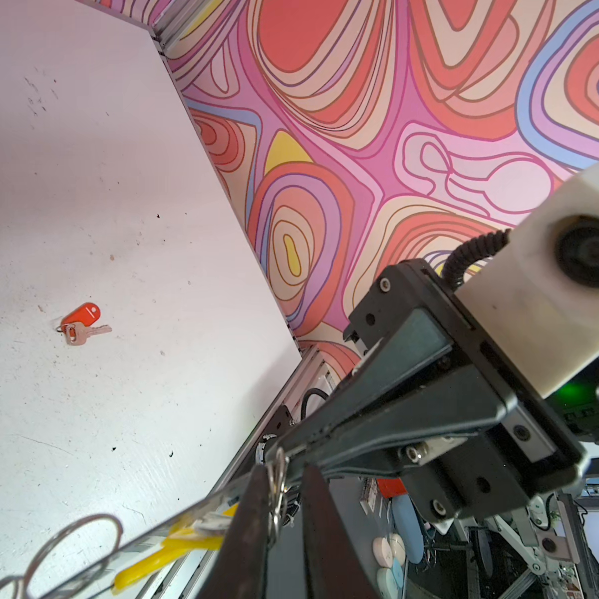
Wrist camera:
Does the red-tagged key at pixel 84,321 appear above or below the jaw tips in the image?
The red-tagged key at pixel 84,321 appears above the jaw tips in the image.

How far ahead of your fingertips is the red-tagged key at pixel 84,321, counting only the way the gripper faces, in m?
0.278 metres ahead.

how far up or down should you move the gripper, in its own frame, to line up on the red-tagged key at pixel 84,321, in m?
It's 0.114 metres down.

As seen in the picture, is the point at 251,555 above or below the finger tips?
The point at 251,555 appears below the finger tips in the picture.

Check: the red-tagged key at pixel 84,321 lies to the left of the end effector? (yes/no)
Yes

